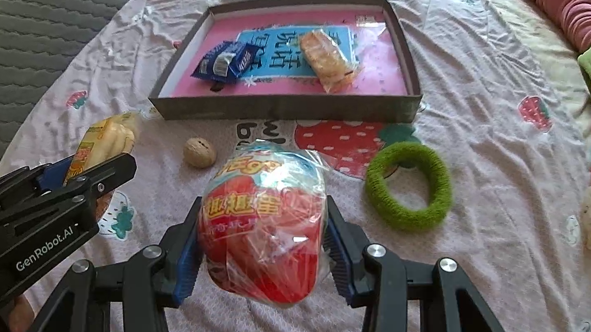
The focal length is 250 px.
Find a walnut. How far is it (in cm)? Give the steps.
Position in the image: (199, 153)
Edge pixels: (199, 137), (199, 169)
Apparent span = 169 − 137 = 32 px
Physical span ≈ 3.2 cm
Distance from the camera = focal length × physical span ÷ apparent span = 250 × 3.2 ÷ 32 = 25.0 cm
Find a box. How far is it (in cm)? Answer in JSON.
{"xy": [284, 108], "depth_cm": 25.7}
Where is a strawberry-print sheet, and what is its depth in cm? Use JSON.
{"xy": [474, 54], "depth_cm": 25.8}
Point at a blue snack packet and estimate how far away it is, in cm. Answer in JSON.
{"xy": [223, 63], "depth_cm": 30.0}
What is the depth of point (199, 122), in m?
0.29
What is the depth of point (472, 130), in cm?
19.7
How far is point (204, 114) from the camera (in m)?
0.29
